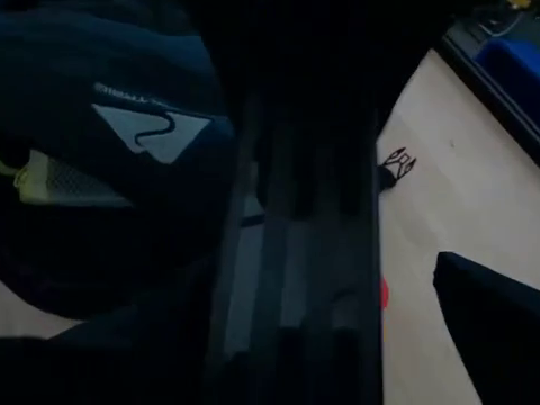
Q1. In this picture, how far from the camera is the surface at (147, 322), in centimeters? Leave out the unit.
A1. 6.5

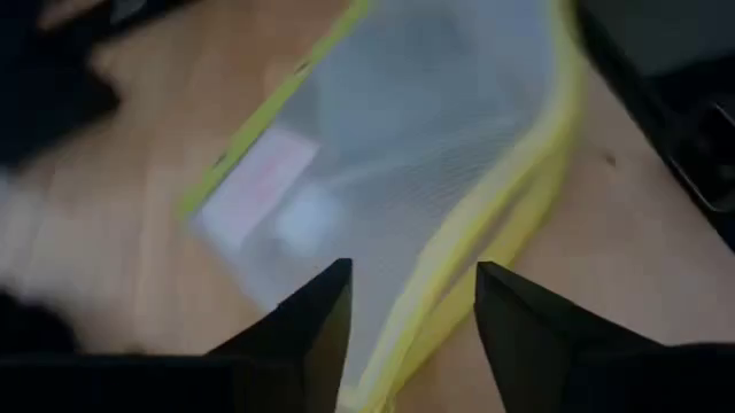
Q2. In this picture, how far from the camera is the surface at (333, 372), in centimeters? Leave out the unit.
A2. 7.8

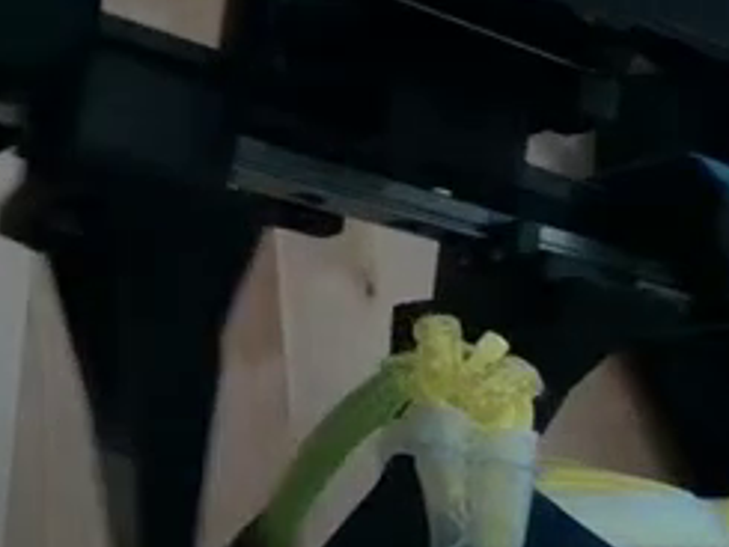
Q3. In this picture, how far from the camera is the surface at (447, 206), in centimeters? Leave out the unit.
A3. 16.2

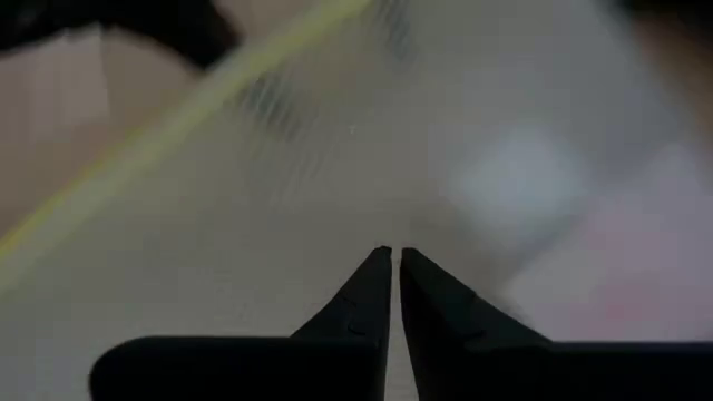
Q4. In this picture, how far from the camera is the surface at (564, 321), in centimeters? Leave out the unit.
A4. 15.6

